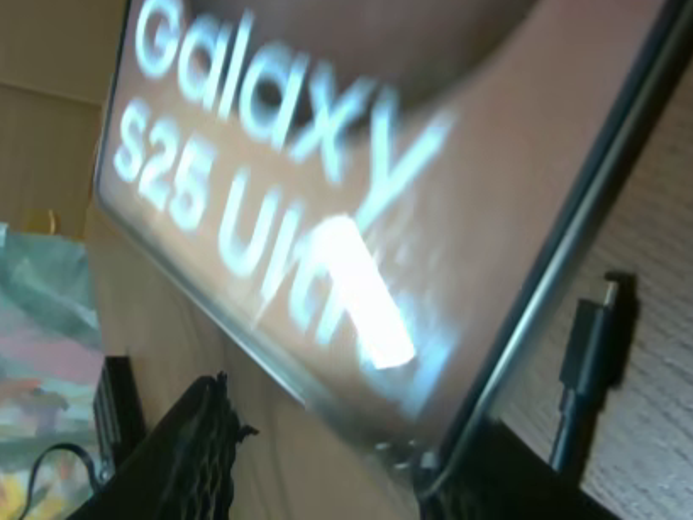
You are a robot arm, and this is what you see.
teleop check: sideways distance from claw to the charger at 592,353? The side-to-side move that centers the gripper on the charger at 592,353 is 74 mm right.
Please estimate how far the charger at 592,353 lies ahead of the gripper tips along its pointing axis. The approach-axis offset between the TCP and the charger at 592,353 is 40 mm.
